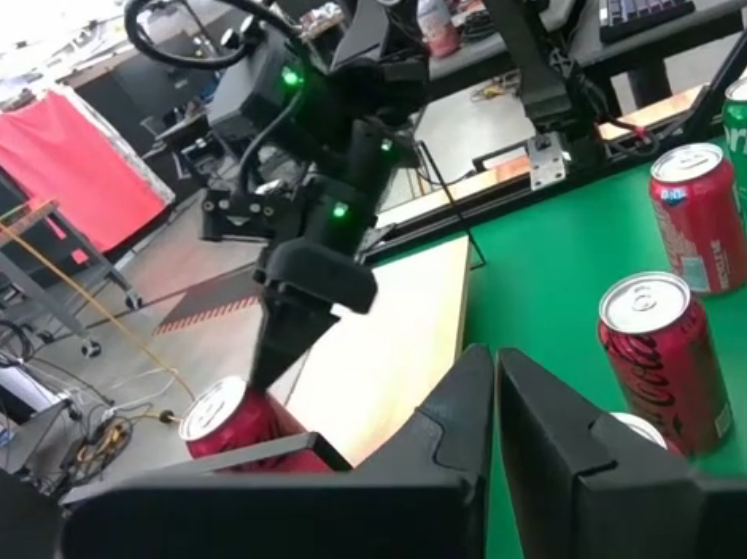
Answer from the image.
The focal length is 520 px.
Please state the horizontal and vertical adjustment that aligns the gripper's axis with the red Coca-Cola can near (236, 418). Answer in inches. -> Shift 5.9 in to the left and 5.9 in down.
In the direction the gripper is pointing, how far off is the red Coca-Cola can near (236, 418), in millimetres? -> 192 mm along the approach axis.
